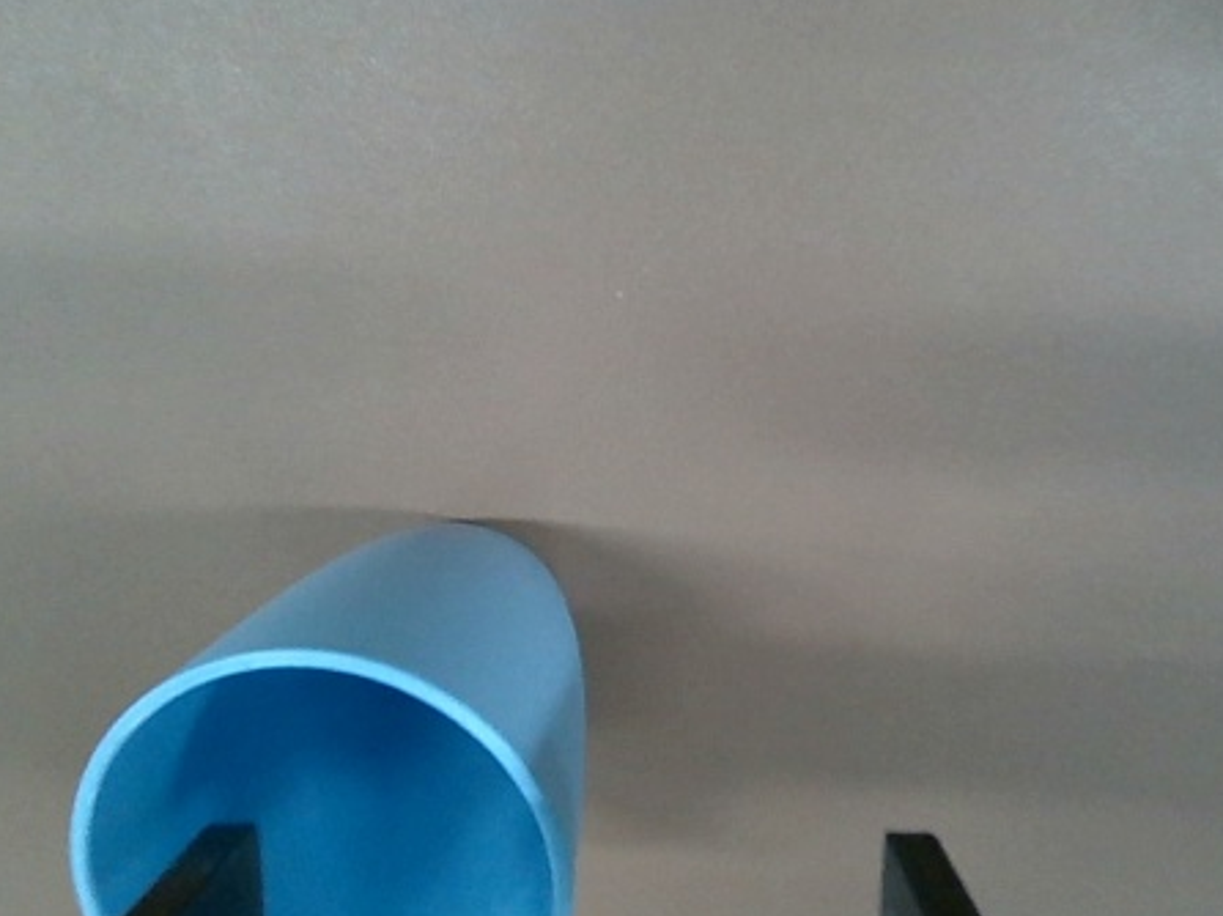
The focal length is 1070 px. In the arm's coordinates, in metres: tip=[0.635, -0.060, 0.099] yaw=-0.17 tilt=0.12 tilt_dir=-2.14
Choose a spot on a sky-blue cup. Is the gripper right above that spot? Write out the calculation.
Sky-blue cup: pixel (385, 719)
Spot straight below the gripper: (583, 845)
Gap right in the image: about -0.058 m
Gap up in the image: about -0.022 m (measured in the arm's xy plane; from this camera angle, the point appears above the landing spot)
Image right, in the arm's axes = (cos(yaw), sin(yaw)) = (cos(-0.17), sin(-0.17)) = (0.986, -0.169)
Image up, in the arm's axes = (-sin(yaw), cos(yaw)) = (0.169, 0.986)
Move = gap right * image right + gap up * image up = -0.058 * (0.986, -0.169) + (-0.022) * (0.169, 0.986) = (-0.061, -0.012) m
Goal = tip + move = (0.635, -0.060) + (-0.061, -0.012) = (0.574, -0.072) m
Length of the move = sqrt((-0.061)^2 + (-0.012)^2) = 0.062 m
Lined up (within 0.02 m)? 0.062 >= 0.02, so no
